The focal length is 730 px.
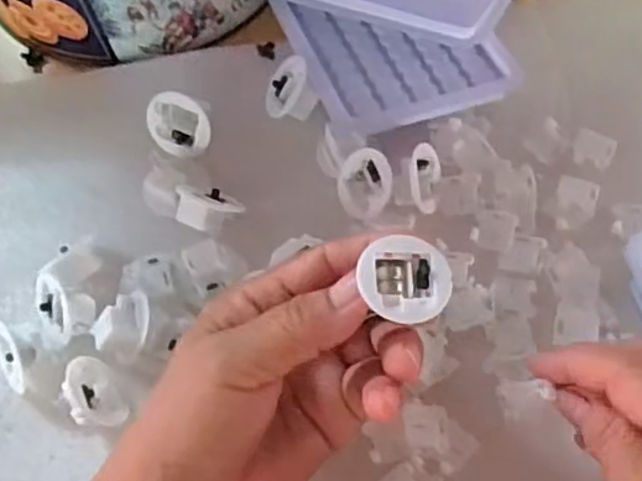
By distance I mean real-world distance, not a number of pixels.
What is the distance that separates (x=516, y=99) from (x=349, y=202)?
11.0 cm

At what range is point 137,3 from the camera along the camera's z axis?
401 millimetres

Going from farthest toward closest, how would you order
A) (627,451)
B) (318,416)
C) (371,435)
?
(371,435), (318,416), (627,451)

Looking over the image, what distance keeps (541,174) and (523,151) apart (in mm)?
17

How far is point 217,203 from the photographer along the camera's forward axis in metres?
0.361

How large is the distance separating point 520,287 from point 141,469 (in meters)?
0.187

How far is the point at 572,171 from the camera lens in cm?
36.3

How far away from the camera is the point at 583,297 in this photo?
0.327 metres

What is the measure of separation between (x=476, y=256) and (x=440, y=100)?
8.0cm

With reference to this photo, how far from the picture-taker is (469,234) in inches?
13.79

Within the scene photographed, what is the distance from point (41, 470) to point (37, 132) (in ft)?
0.575

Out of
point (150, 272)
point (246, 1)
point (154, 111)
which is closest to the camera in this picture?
point (150, 272)

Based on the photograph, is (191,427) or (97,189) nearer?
(191,427)

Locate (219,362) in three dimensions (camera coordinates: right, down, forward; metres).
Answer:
(-0.033, 0.041, 0.246)

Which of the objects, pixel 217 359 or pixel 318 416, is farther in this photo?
pixel 318 416

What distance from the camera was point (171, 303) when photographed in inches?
13.26

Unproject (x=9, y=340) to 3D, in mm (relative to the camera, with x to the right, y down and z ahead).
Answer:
(-129, 44, 323)

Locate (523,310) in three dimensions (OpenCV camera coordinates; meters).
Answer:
(0.096, 0.033, 0.333)

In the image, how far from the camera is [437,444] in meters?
0.303

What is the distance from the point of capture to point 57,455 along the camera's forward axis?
1.084ft

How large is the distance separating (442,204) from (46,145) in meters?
0.206

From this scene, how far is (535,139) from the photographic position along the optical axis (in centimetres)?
37.5

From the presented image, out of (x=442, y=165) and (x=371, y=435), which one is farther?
(x=442, y=165)
